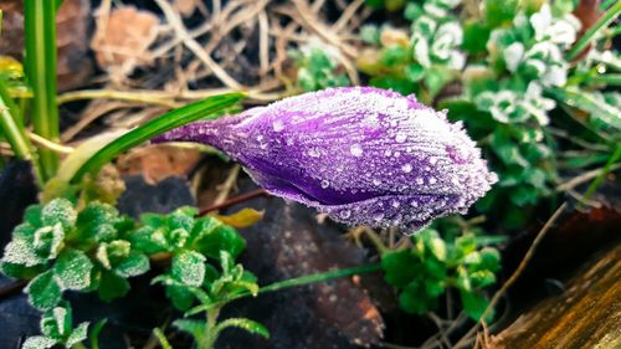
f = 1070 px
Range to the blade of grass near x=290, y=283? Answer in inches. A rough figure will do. Roughly 6in.
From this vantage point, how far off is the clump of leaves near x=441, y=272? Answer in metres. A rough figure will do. 0.16m.
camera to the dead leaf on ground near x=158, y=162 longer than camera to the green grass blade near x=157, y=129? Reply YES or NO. YES
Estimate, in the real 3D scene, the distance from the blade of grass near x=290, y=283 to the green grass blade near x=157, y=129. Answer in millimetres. It comes to 32mm.
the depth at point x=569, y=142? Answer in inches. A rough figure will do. Maybe 7in.
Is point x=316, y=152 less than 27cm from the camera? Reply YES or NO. YES
